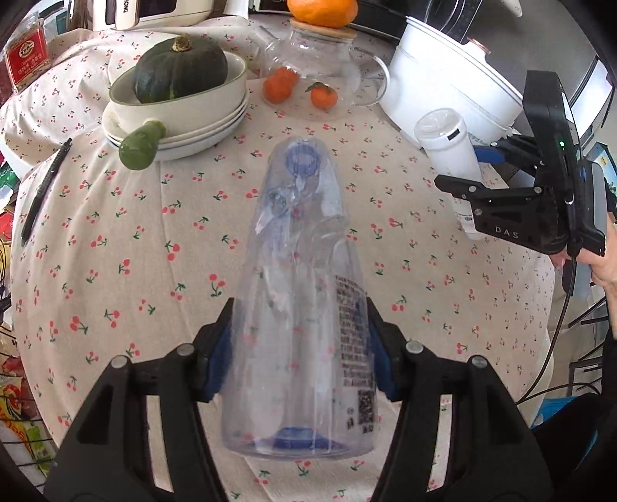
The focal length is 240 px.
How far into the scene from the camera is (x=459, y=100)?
207mm

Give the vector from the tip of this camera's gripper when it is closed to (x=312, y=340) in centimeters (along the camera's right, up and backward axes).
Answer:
(0.5, 0.0, 5.1)

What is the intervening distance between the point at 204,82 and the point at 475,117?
0.320 meters

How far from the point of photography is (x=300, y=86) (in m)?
0.264

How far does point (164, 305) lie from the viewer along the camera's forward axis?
0.148 meters

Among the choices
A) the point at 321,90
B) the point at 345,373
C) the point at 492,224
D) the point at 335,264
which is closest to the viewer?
the point at 345,373

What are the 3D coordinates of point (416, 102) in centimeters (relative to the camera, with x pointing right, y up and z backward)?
(16.2, 19.2, -25.4)

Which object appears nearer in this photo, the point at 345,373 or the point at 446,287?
the point at 345,373

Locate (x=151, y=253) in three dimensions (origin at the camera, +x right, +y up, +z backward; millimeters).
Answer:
(-116, -9, -163)

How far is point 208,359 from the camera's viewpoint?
7.1 centimetres

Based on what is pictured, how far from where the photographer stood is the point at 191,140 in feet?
0.592

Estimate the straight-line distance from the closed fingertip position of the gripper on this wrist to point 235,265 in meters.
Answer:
0.068

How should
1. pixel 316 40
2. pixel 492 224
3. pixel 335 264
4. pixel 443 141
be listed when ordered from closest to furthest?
pixel 335 264 → pixel 492 224 → pixel 443 141 → pixel 316 40

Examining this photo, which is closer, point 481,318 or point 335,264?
point 335,264

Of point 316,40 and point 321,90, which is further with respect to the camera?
point 321,90

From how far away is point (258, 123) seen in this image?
0.258 meters

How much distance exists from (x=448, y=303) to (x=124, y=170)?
0.363m

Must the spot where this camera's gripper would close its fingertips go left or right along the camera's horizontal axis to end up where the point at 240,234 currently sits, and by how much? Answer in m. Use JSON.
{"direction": "left", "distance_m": 0.047}

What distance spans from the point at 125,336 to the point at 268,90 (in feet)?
1.034

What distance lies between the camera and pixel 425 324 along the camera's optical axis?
0.185 meters

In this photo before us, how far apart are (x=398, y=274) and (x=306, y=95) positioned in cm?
26.1

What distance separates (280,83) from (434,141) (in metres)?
0.202

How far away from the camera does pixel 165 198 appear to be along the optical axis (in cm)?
18.8

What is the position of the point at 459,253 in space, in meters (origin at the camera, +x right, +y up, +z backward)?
(0.190, -0.012, -0.234)

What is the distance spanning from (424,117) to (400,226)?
0.115 meters

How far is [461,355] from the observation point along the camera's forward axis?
175 mm

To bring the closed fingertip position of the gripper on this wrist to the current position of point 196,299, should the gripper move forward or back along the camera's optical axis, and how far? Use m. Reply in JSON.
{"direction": "forward", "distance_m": 0.026}
